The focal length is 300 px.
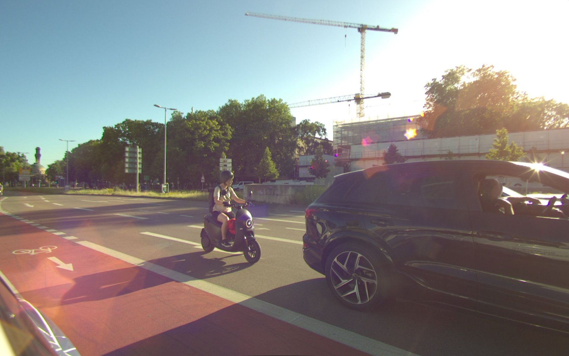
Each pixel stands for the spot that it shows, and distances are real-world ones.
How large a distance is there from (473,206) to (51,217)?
15.8 meters

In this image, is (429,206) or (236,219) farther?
(236,219)

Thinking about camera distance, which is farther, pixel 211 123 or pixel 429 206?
pixel 211 123

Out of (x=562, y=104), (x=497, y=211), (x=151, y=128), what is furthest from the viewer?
(x=151, y=128)

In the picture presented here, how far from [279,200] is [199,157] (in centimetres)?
4723

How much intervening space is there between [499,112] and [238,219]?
5430 centimetres

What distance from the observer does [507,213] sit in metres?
3.16

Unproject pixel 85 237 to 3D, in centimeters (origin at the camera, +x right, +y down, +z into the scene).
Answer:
(-535, 162, 812)

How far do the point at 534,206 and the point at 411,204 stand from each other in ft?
6.06

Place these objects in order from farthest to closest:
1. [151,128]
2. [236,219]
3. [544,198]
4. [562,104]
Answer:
[151,128] → [562,104] → [236,219] → [544,198]

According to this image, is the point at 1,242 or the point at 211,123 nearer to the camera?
the point at 1,242

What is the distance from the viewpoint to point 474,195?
272 cm

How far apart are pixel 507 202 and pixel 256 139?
7049 centimetres

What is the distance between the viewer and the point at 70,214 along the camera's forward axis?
48.1ft

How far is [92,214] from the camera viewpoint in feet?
46.5

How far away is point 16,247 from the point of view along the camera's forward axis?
6.99 m

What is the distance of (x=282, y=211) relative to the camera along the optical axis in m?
14.1

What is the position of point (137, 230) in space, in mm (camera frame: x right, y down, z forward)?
(-4520, 1629, 9359)

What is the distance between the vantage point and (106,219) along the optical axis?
12.2m

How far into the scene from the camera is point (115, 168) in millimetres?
79798

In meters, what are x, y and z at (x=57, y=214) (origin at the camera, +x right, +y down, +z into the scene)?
(-10.79, 1.78, 14.37)

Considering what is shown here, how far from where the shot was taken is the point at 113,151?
78.9m

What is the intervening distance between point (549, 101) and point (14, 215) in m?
76.2
